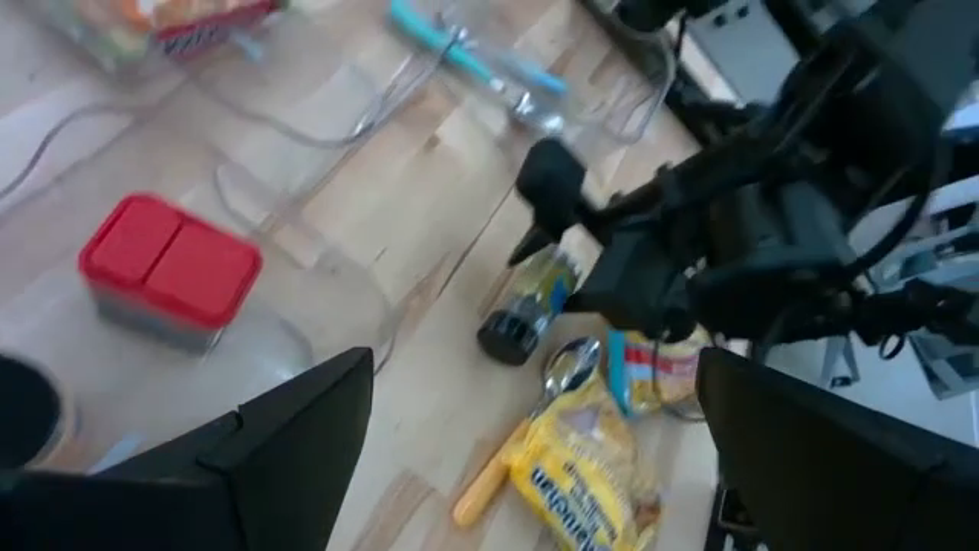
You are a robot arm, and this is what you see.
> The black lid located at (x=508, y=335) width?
4.3 centimetres
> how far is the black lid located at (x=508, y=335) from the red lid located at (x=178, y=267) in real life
21.8 centimetres
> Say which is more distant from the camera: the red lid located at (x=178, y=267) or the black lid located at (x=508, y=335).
the black lid
